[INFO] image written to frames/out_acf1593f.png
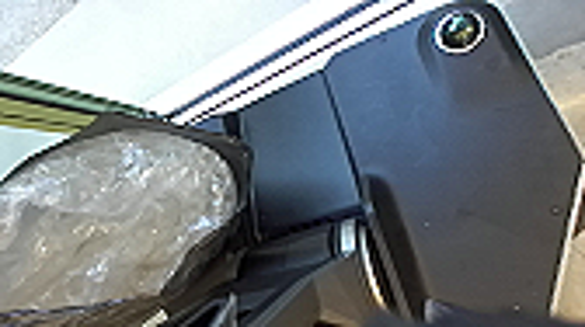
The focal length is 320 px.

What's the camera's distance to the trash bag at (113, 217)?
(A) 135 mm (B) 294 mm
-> B
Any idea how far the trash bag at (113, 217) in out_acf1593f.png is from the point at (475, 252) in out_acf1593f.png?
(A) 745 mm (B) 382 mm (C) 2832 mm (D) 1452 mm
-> B
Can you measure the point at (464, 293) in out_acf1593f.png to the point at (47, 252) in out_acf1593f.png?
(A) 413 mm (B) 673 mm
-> A
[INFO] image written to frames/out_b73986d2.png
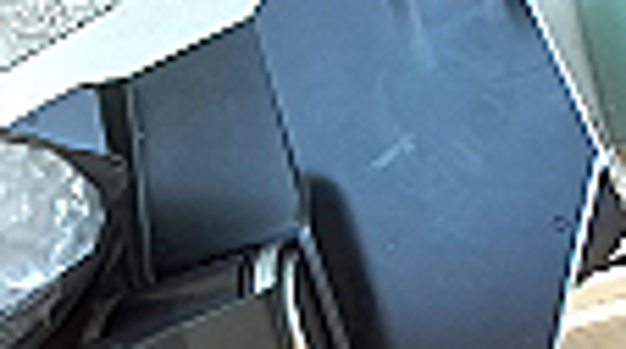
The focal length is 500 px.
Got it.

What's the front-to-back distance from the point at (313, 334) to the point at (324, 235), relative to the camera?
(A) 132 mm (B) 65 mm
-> B
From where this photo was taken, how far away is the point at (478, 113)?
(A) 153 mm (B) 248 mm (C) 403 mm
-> C
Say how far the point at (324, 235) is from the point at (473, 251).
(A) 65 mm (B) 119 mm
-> B
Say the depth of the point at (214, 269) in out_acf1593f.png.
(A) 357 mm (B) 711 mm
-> A
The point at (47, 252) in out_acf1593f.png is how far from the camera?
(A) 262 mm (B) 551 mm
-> A
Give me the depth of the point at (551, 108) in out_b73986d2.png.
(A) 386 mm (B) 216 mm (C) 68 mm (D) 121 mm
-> A
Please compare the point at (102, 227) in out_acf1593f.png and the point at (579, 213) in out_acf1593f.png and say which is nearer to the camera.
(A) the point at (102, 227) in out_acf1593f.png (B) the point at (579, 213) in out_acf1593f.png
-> A
